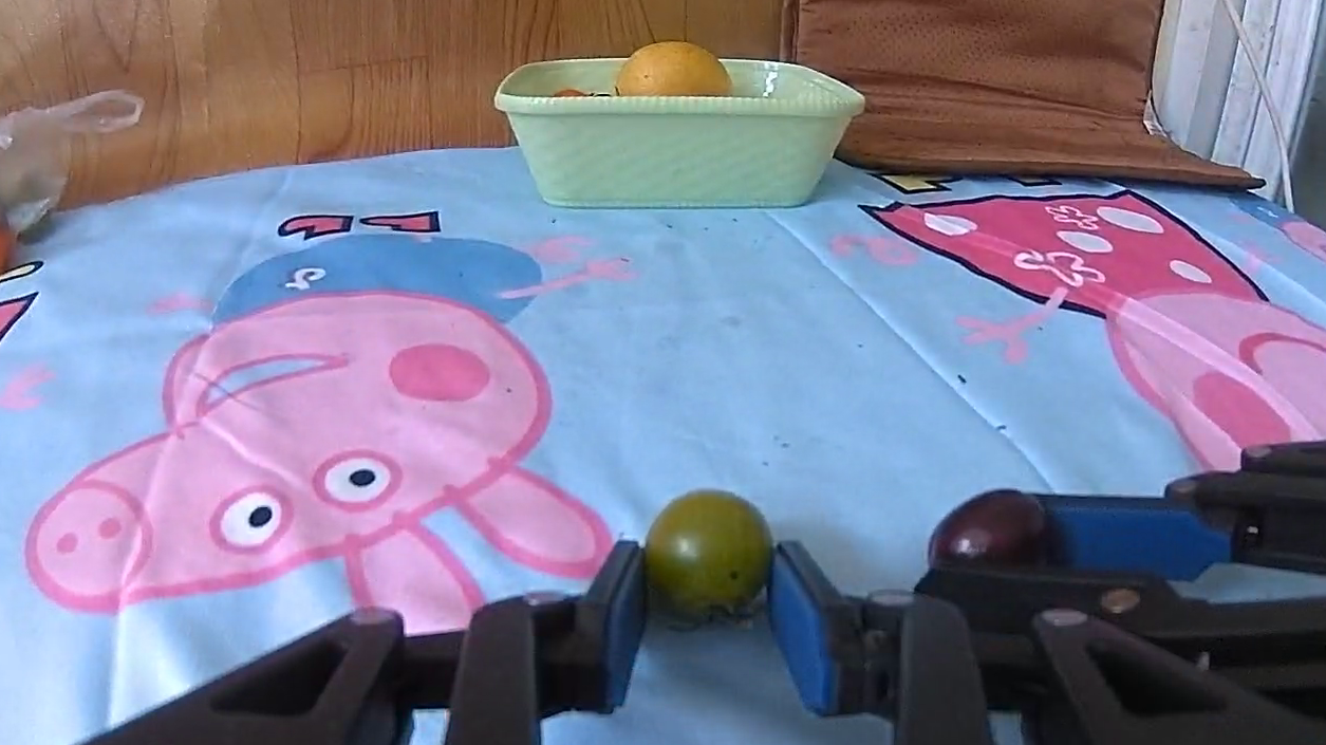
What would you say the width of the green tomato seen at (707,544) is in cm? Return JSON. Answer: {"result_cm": 2.4}
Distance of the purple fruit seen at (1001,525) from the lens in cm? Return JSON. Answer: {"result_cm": 15.3}
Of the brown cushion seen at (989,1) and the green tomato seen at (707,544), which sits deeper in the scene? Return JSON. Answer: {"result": "brown cushion"}
